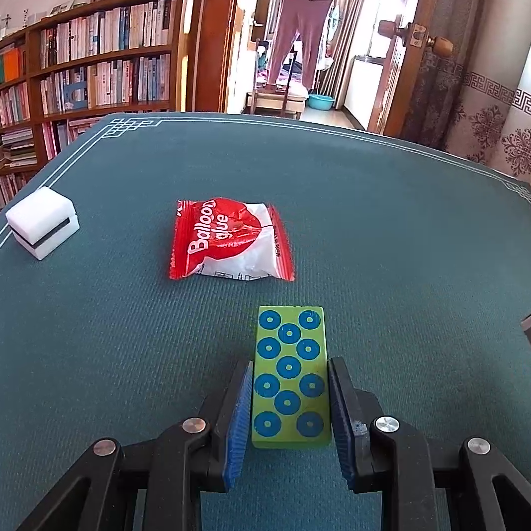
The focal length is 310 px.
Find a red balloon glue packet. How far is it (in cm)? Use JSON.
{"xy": [229, 239], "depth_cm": 16.9}
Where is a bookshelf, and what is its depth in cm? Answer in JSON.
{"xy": [148, 75], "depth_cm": 93.3}
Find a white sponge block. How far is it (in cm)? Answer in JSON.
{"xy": [44, 221], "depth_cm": 15.7}
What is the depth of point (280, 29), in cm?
184.1
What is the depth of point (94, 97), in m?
0.951
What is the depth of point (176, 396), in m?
0.130
